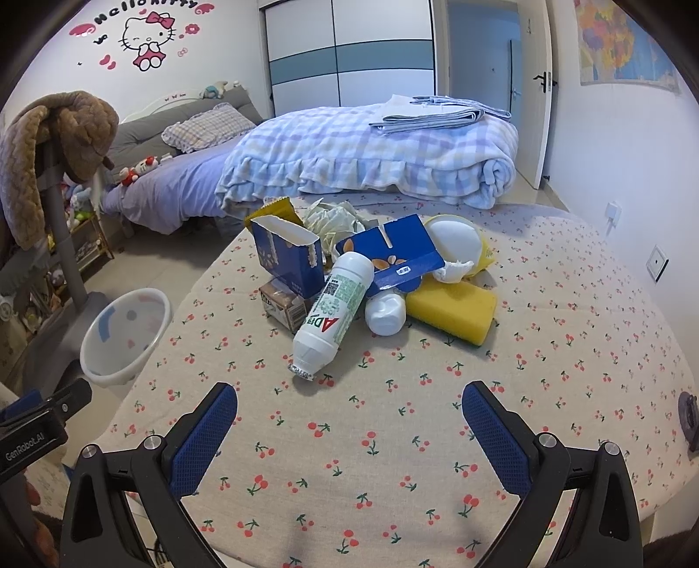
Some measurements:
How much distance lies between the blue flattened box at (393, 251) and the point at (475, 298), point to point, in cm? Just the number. 9.6
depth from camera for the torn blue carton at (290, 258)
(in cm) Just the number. 22.9
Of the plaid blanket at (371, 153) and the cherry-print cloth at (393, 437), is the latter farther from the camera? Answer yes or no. No
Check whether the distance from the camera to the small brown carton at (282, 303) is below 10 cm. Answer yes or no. No
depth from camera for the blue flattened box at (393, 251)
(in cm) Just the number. 26.9
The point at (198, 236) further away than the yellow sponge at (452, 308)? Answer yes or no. Yes
